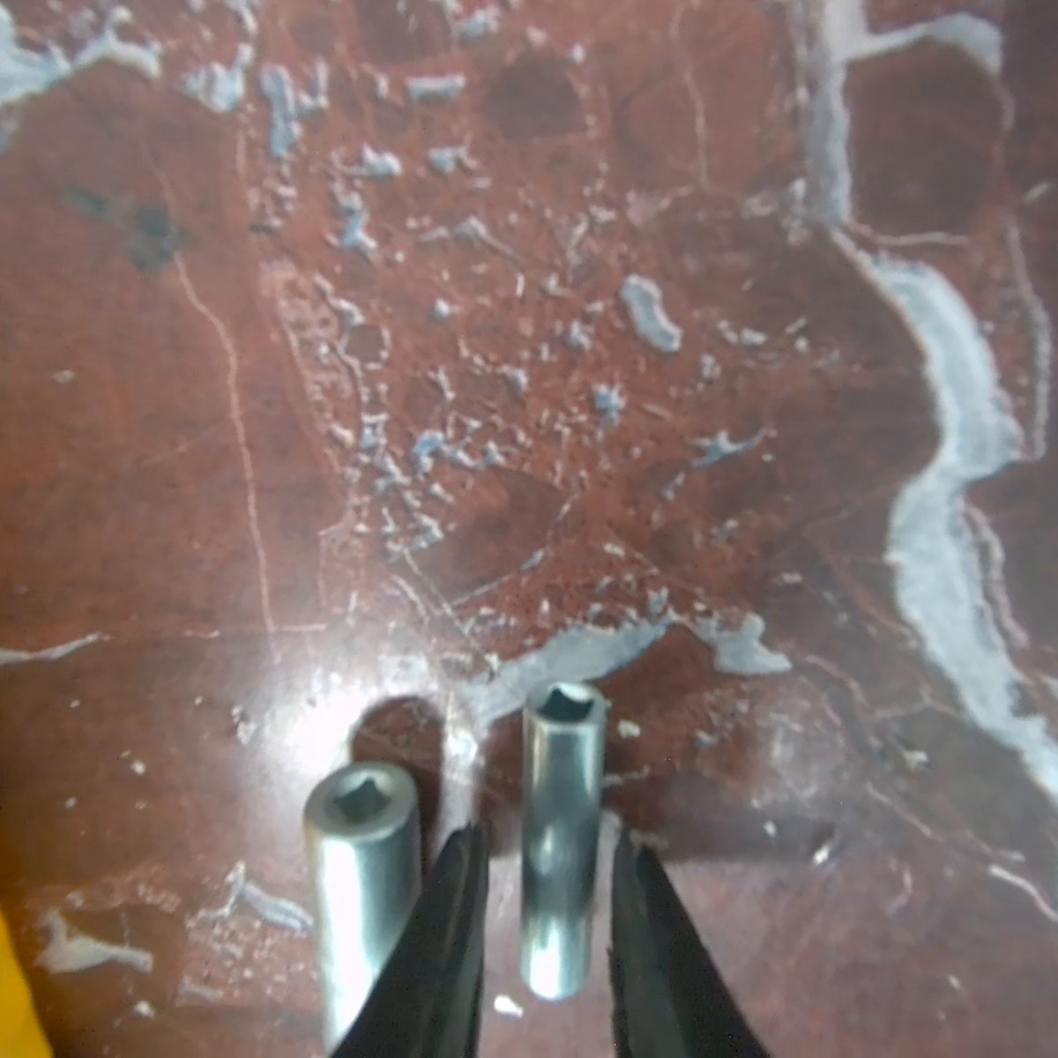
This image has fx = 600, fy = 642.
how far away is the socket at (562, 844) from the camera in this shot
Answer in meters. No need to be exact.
0.09 m
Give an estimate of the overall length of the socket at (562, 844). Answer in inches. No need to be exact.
2 in
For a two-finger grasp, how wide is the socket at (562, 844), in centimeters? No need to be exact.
1 cm
